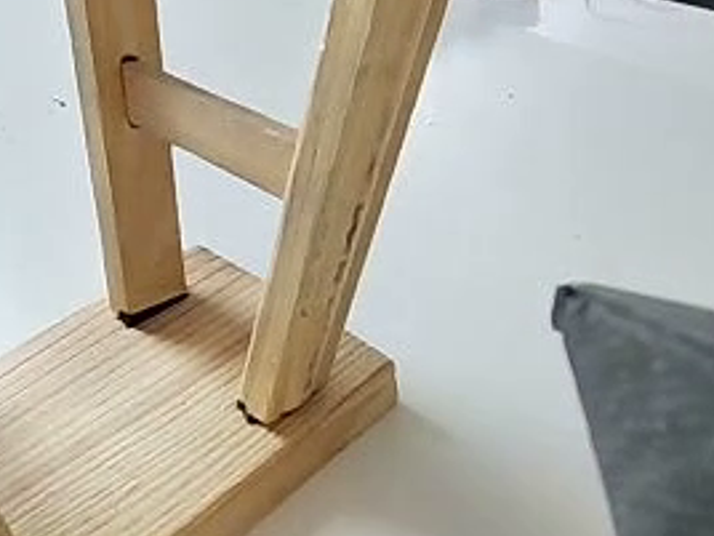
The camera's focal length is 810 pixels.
Out of the surface at (99, 105) and the surface at (683, 364), which one is the farther away?
=> surface at (99, 105)
Out of the surface at (675, 398) and the surface at (177, 470), which one is the farther away?
=> surface at (177, 470)
Out of the surface at (275, 348) and the surface at (464, 36), which one is the farther away?
=> surface at (464, 36)
distance camera the surface at (139, 52)
Answer in centimeters. Leave out the unit.
=> 29.5
Give an estimate of the distance between the surface at (275, 348) and the surface at (464, 36). Answer in centimeters. Leave out the unit.
=> 46.7
What's the 3D distance the surface at (99, 105) to the surface at (683, 364) (centimeters)? Leave out the unit.
=> 26.6
Distance between the surface at (177, 470) and the surface at (675, 398) please
Answer in centimeters. Leave out the unit.
=> 24.2
